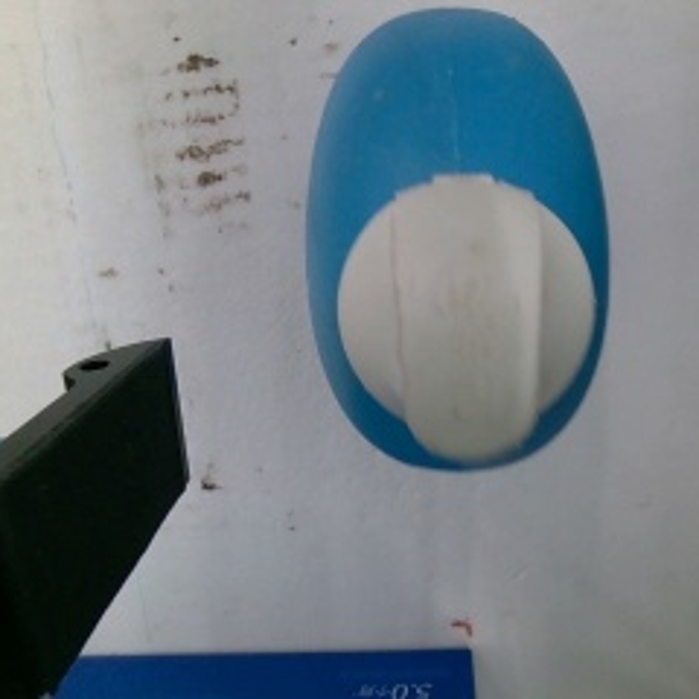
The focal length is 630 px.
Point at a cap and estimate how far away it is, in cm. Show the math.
Pixel: (467, 342)
Opposite edges: (374, 216), (555, 398)
Span in pixels = sqrt((555 - 374)^2 + (398 - 216)^2) = 257 px
Physical span ≈ 3.6 cm
Distance from the camera = focal length * physical span / span in pixels = 630 * 3.6 / 257 = 8.8 cm
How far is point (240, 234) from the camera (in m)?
0.263
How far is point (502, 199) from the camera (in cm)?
8.6
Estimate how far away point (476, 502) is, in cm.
28.4
